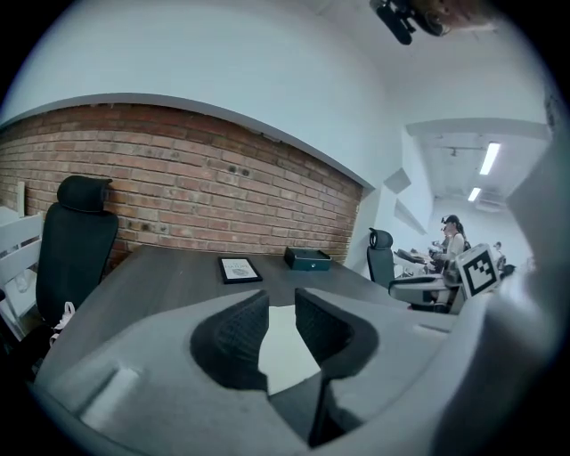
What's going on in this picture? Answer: A wide-angle view past a gripper's dark fingers shows a dark table with a black-framed flat item and a dark green box on it, in a room with a brick wall, office chairs and someone in a dark cap off to the right.
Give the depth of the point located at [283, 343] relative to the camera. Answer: 24.8cm, roughly.
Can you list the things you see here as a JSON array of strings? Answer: ["dark table", "black-framed flat item", "dark green box", "office chairs", "brick wall", "person in a dark cap", "ceiling lights", "black-and-white square marker", "gripper fingers"]
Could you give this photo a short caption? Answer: A gripper reaches toward a dark table beside a brick wall in a bright office.
